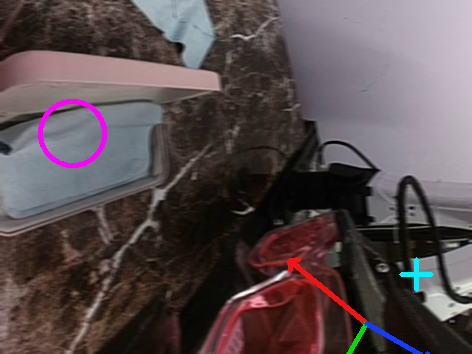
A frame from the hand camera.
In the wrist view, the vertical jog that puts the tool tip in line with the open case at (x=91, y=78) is 49 mm up.
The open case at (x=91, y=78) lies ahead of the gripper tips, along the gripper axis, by 78 mm.
